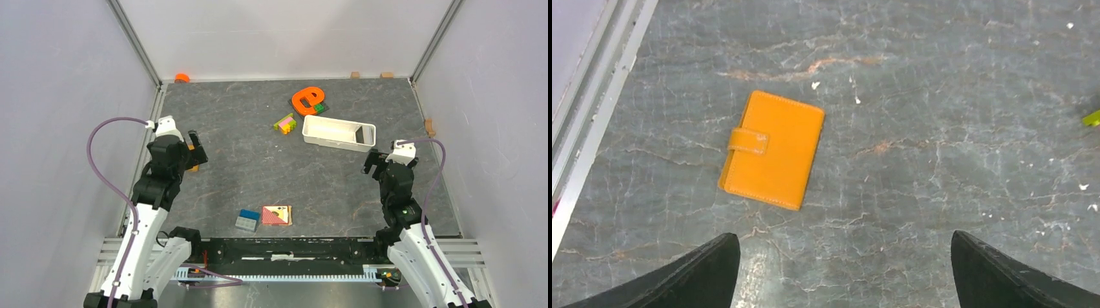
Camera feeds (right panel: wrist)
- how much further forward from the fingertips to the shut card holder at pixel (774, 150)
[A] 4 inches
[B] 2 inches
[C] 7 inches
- C
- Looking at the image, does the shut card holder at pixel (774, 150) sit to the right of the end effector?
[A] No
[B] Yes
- A
